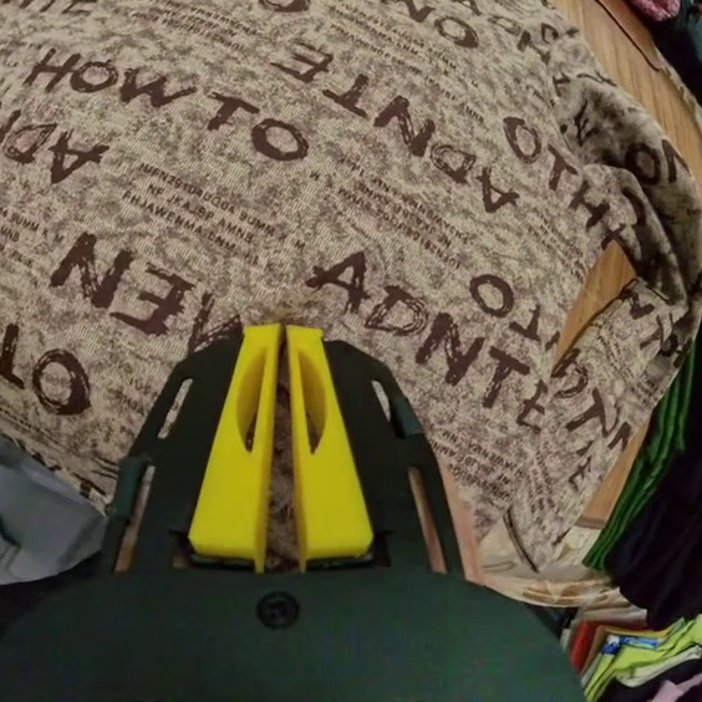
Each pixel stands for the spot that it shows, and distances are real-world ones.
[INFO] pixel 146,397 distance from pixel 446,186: 221 mm
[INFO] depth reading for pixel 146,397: 160 mm
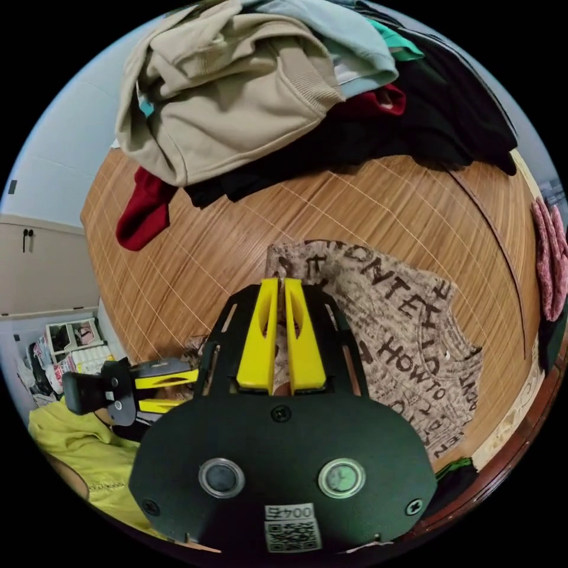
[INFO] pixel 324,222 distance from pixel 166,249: 276 mm
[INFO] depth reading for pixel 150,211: 248 mm
